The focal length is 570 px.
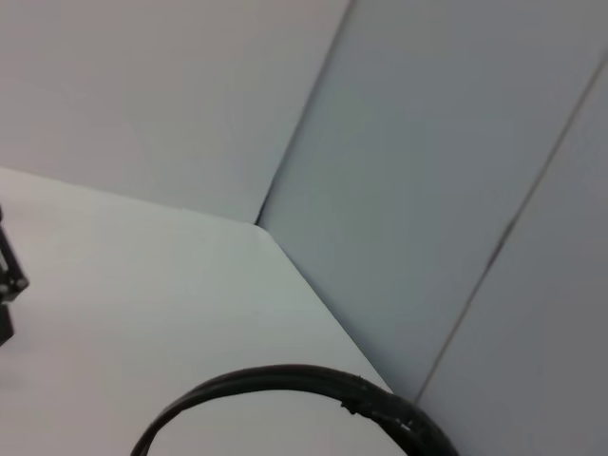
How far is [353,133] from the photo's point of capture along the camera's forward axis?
690mm

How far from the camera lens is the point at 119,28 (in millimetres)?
637

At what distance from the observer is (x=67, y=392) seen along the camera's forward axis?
38.5 cm

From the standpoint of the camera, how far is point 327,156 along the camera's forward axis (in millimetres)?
728

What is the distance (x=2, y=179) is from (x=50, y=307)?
0.809 ft

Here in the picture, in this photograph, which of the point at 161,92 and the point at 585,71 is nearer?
the point at 585,71

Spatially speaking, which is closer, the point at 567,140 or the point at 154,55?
the point at 567,140

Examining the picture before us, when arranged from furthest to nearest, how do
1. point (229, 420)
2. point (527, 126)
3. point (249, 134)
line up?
1. point (249, 134)
2. point (527, 126)
3. point (229, 420)

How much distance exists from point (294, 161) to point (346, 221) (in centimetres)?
15.6

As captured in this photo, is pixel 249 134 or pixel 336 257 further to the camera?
pixel 249 134

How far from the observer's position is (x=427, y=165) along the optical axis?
0.58 meters

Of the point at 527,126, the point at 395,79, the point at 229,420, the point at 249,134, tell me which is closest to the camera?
the point at 229,420

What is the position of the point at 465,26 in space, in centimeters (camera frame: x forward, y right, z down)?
(57.0, 15.2, -20.0)

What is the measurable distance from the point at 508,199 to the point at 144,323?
329 millimetres

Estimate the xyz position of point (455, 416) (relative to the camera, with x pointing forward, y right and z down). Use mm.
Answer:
(509, 128, 165)

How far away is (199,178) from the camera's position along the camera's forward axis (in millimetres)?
768

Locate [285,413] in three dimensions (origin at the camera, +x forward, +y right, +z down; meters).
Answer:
(0.458, -0.020, 0.146)

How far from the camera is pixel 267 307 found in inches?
24.12

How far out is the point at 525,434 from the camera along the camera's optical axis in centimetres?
45.1

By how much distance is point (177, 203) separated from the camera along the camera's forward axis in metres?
0.77

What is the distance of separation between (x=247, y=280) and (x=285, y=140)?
0.761 ft

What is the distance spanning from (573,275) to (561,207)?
0.180 feet

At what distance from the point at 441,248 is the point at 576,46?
206mm
